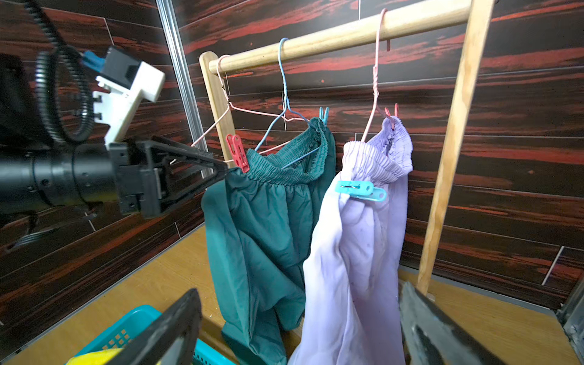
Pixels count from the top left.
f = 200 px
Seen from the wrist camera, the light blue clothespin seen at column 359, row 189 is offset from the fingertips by 0.061 m to the right.
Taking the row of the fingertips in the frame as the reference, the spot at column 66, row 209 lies above it.
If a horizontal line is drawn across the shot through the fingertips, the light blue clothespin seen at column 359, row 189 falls above it.
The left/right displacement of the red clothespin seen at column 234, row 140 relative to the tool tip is 0.090 m to the left.
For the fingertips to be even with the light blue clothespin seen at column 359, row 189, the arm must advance 0.112 m.
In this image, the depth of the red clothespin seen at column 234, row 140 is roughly 0.292 m.
